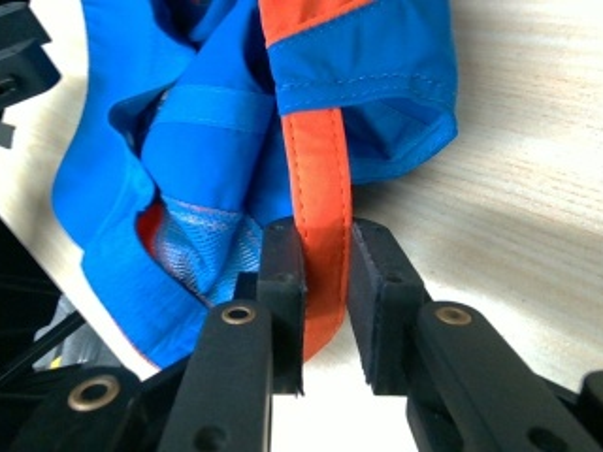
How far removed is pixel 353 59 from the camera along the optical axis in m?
0.09

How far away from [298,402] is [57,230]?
21.8 centimetres

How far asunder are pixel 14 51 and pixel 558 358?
0.25 metres

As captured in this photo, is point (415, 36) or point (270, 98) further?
point (270, 98)

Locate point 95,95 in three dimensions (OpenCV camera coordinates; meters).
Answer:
(-0.123, -0.078, 0.238)

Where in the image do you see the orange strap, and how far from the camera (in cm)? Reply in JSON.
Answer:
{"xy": [321, 170], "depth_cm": 9.2}

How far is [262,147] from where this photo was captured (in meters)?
0.14

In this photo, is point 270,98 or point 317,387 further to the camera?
point 317,387

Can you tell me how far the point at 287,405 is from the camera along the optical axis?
0.16 m

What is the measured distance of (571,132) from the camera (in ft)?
0.36

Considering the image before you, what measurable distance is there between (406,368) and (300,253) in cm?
3.1

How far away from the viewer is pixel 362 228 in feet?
0.31

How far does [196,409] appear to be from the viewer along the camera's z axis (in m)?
0.05

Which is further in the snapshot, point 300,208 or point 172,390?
point 300,208

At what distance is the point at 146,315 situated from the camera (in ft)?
0.51

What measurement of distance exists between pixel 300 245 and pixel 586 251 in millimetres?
75

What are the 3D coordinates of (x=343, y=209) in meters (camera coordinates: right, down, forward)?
(0.010, -0.004, 0.096)

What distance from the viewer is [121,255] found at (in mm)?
156
